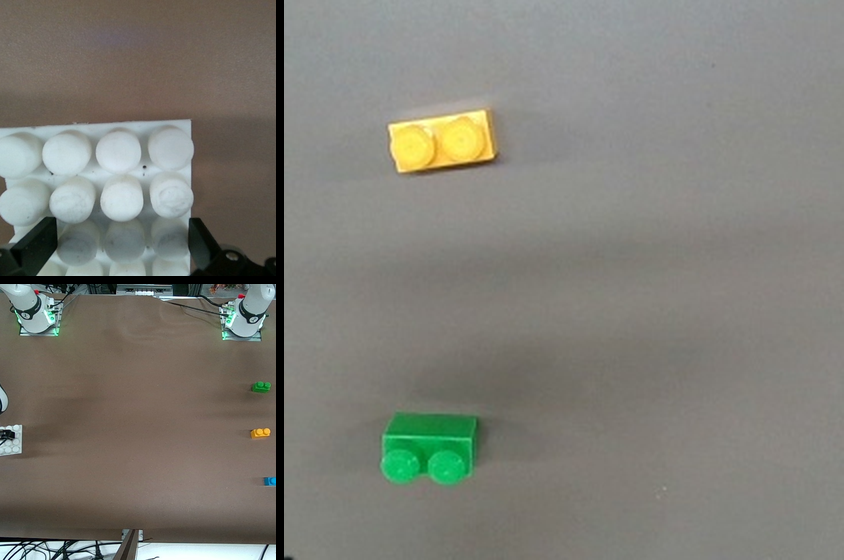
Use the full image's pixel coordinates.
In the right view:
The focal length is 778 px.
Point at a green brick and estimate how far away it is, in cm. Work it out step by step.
Position in the image: (429, 449)
Edges: (383, 447), (477, 450)
Apparent size = sqrt((477 - 383)^2 + (450 - 447)^2) = 94 px
Real size ≈ 6.5 cm
Distance = focal length * real size / apparent size = 778 * 6.5 / 94 = 53.8 cm
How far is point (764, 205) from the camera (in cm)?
54.1
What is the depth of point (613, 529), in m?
0.606
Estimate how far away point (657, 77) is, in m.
0.516
